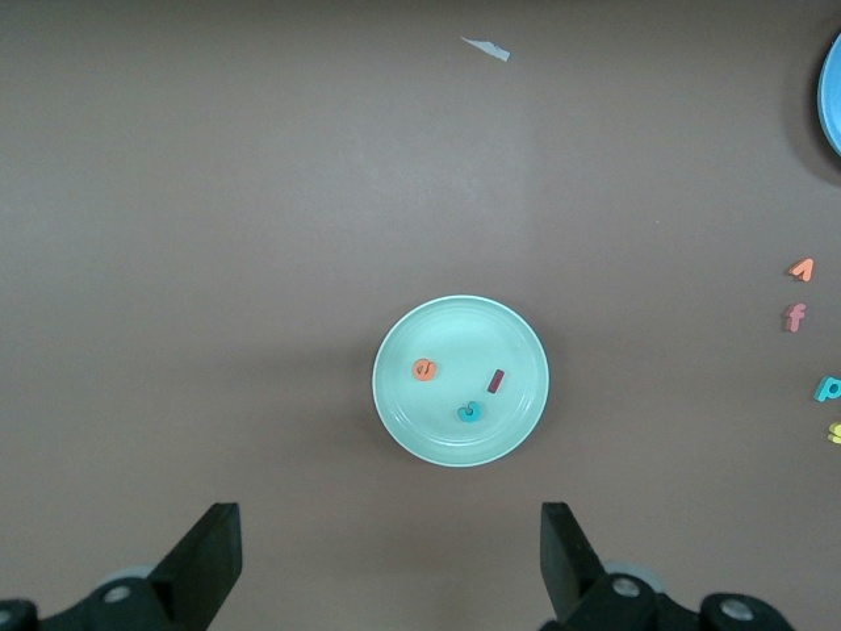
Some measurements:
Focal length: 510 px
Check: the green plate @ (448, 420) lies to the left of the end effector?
No
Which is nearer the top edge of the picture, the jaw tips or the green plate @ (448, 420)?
The green plate @ (448, 420)
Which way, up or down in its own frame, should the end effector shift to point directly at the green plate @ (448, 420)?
Down
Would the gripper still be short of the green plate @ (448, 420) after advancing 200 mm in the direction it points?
Yes
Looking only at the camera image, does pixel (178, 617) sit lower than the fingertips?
Yes
